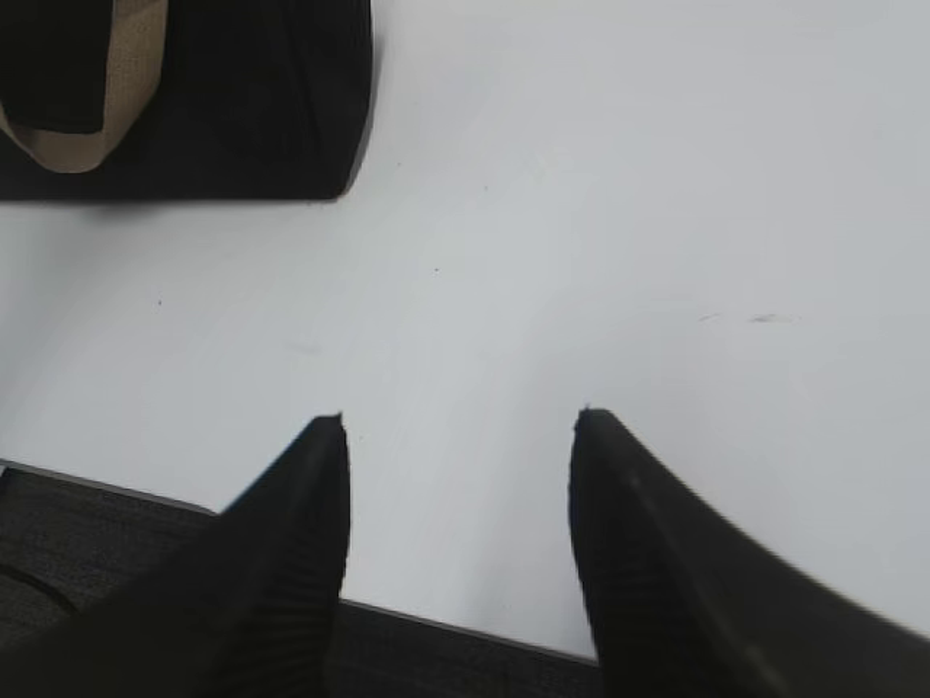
> Which vertical way does the arm shift, in its camera's picture, to aim straight at the bag at (234, 102)? Answer in JSON.
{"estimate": "up"}
> How far ahead of your fingertips is the bag at (234, 102), counting only the way the gripper faces (m)? No need to be exact. Answer in JSON.
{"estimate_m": 0.29}
> The bag at (234, 102), left or right of the fingertips, and how much (m)? No need to be exact. Answer in JSON. Count right as positive.
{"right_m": -0.11}
